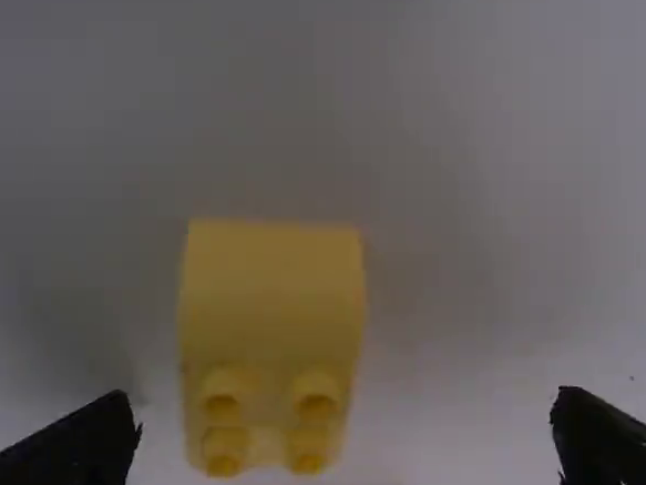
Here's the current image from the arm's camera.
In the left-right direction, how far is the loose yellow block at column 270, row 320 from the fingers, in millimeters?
left 12
